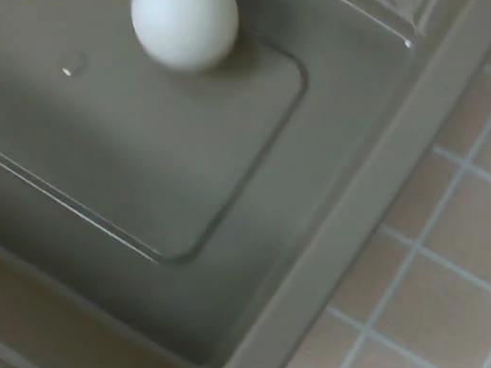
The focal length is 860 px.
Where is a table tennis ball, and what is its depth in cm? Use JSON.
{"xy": [182, 3], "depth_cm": 32.0}
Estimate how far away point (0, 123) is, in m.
0.35
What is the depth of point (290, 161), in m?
0.35
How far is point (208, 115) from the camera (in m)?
0.35
